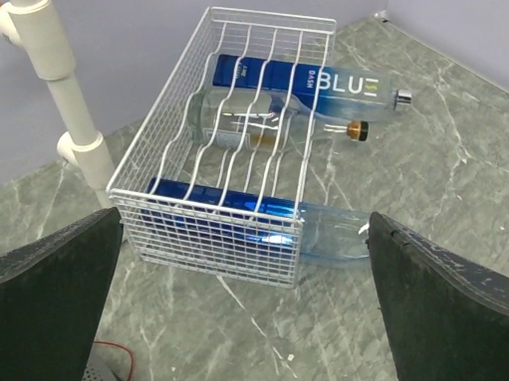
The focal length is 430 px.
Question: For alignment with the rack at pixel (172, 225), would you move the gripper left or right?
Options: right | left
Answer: left

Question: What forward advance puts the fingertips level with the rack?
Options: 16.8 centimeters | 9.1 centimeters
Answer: 16.8 centimeters

